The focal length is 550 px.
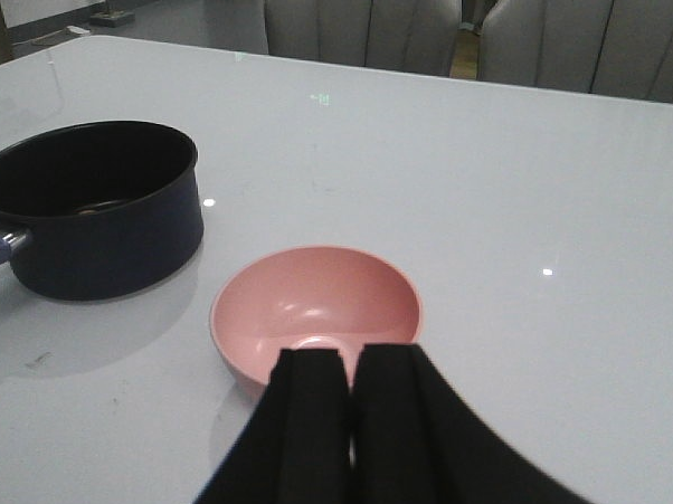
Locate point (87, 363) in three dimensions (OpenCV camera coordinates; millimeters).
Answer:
(-176, 79, 396)

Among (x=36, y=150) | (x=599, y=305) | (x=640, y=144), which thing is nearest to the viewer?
(x=599, y=305)

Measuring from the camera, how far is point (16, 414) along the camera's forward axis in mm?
362

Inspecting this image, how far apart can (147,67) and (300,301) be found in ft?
2.260

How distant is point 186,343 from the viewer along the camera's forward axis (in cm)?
41.0

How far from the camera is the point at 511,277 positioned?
46.7 centimetres

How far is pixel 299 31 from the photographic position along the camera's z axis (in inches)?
51.64

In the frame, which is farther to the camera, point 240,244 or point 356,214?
point 356,214

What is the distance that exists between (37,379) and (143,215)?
133 mm

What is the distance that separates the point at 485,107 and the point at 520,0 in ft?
1.553

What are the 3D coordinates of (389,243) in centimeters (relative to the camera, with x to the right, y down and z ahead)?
(4.9, -0.8, 51.0)

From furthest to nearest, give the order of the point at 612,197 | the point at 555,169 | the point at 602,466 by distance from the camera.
the point at 555,169 → the point at 612,197 → the point at 602,466

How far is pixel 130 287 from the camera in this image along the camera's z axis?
447 millimetres

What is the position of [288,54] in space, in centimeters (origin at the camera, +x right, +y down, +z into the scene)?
(-11.5, -48.1, 132.9)

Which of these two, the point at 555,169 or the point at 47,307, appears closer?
the point at 47,307

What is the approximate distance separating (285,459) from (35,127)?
77.9 cm

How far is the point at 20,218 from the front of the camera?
1.268ft

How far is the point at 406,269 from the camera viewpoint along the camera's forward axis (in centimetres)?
47.8

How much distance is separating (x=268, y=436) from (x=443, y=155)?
593mm

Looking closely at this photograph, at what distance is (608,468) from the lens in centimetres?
32.5

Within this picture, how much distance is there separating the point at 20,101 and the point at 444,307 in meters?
0.713

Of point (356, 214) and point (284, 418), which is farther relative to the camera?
point (356, 214)

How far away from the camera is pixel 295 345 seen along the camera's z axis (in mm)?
389
